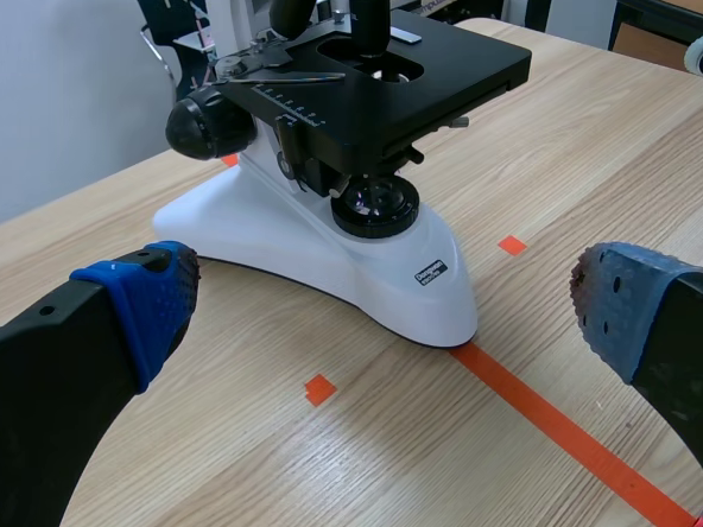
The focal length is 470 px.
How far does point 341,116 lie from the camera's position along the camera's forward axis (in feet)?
0.77

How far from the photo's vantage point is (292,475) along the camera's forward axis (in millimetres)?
292

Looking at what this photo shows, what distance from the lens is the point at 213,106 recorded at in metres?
0.33

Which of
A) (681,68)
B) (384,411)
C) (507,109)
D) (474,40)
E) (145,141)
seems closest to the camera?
(474,40)

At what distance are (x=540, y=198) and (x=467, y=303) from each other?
188 mm

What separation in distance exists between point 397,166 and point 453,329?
0.396 ft

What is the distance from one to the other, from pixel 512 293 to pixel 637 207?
17.1 centimetres

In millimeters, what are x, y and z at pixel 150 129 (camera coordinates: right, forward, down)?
(-622, 1434, -413)

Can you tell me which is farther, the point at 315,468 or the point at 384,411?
the point at 384,411

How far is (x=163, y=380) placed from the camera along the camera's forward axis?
34.7cm

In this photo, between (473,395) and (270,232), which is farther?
(270,232)

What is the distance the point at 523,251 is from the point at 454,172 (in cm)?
12.9

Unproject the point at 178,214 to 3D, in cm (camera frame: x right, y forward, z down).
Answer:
(-15.1, 40.6, -4.3)

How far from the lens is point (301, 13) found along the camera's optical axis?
28.4 cm

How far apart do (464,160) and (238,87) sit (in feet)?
0.99

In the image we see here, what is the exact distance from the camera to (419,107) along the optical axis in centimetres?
23.5

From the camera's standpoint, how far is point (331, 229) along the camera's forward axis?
343 mm

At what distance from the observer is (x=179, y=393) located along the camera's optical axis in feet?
1.11

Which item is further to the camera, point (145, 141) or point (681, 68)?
point (145, 141)

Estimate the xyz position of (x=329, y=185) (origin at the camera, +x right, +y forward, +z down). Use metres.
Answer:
(-0.017, 0.354, -0.059)

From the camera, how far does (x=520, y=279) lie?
391 millimetres

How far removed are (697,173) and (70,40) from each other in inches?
53.54

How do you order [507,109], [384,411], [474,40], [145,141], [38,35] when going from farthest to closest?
[145,141], [38,35], [507,109], [384,411], [474,40]
